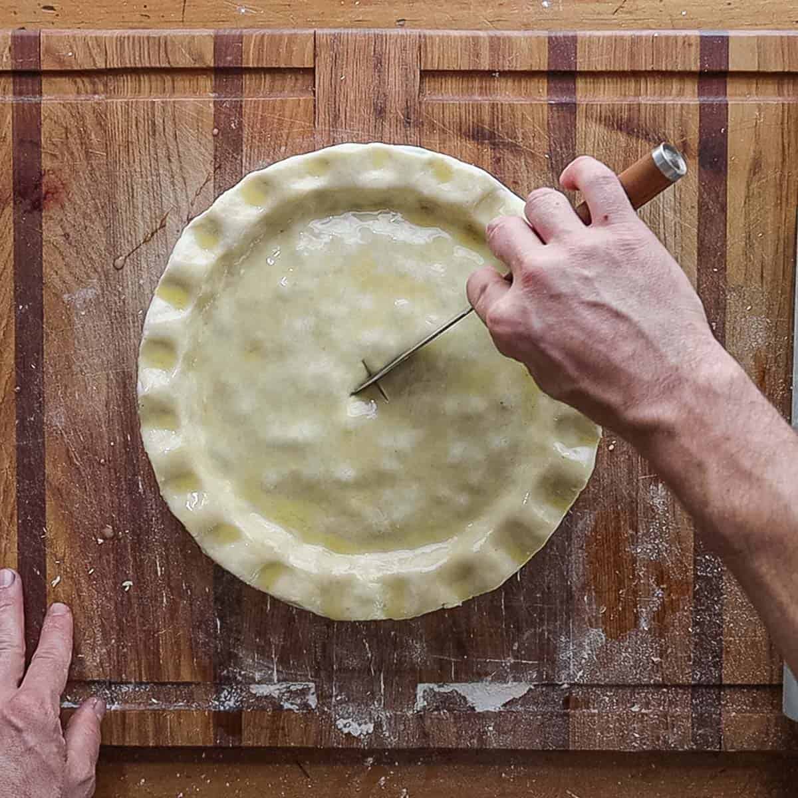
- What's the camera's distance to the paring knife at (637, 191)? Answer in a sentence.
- The camera sees the paring knife at (637, 191) at a depth of 705 mm.
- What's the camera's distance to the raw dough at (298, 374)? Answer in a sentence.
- The camera sees the raw dough at (298, 374) at a depth of 801 mm.
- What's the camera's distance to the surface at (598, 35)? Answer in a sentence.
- The camera sees the surface at (598, 35) at a depth of 859 mm.
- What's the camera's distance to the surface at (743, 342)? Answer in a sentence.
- The camera sees the surface at (743, 342) at a depth of 867 mm.
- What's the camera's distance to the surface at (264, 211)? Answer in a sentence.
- The camera sees the surface at (264, 211) at a depth of 809 mm.
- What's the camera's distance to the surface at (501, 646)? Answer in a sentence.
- The camera sees the surface at (501, 646) at a depth of 873 mm.
